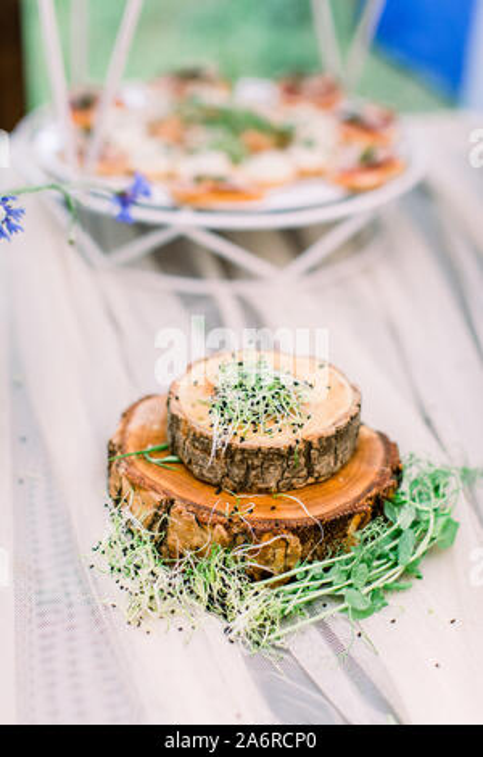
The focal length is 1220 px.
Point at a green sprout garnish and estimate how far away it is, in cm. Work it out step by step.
Pixel: (255, 401)
Edges: (210, 411), (311, 387)
Apparent size = sqrt((311 - 210)^2 + (411 - 387)^2) = 104 px
Real size ≈ 6.1 cm
Depth = focal length * real size / apparent size = 1220 * 6.1 / 104 = 71.6 cm
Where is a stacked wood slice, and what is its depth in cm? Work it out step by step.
Pixel: (255, 466)
Edges: (110, 463), (400, 466)
Apparent size = sqrt((400 - 110)^2 + (466 - 463)^2) = 290 px
Real size ≈ 16.6 cm
Depth = focal length * real size / apparent size = 1220 * 16.6 / 290 = 69.8 cm
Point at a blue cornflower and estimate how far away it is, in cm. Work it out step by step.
Pixel: (131, 197)
Edges: (116, 219), (144, 177)
Apparent size = sqrt((144 - 116)^2 + (219 - 177)^2) = 50 px
Real size ≈ 3.2 cm
Depth = focal length * real size / apparent size = 1220 * 3.2 / 50 = 78.1 cm
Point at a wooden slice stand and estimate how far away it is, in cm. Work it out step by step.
Pixel: (248, 514)
Edges: (110, 482), (377, 511)
Apparent size = sqrt((377 - 110)^2 + (511 - 482)^2) = 269 px
Real size ≈ 15.2 cm
Depth = focal length * real size / apparent size = 1220 * 15.2 / 269 = 68.9 cm
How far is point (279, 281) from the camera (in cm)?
101.1
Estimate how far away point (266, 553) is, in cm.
67.7
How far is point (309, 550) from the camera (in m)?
0.687
